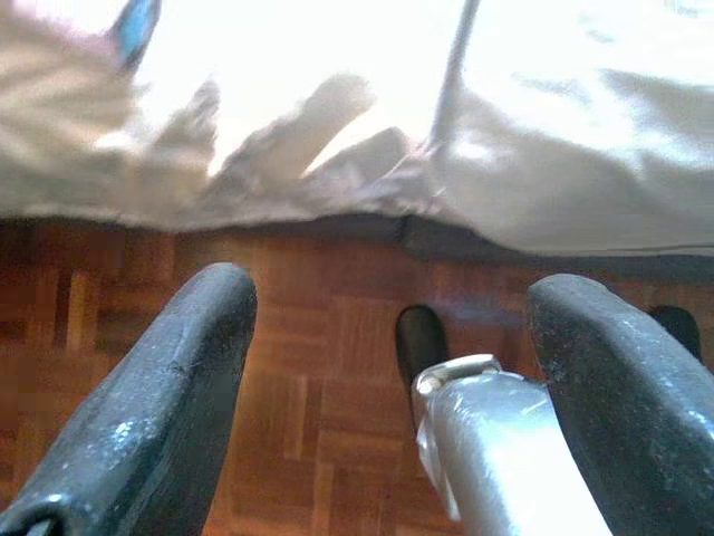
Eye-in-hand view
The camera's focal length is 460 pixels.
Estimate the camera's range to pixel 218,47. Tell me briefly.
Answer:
Approximately 10.1 inches.
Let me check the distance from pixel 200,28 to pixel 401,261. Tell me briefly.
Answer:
Roughly 18.7 inches.
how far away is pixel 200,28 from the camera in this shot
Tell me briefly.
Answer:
Roughly 10.1 inches.
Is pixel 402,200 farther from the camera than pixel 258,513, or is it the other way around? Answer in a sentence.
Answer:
Pixel 258,513 lies farther out.
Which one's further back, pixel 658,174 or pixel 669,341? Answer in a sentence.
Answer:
That's pixel 658,174.
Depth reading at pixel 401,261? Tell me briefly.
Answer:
Looks like 27.0 inches.
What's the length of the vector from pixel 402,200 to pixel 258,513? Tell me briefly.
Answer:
Somewhere around 24.4 inches.
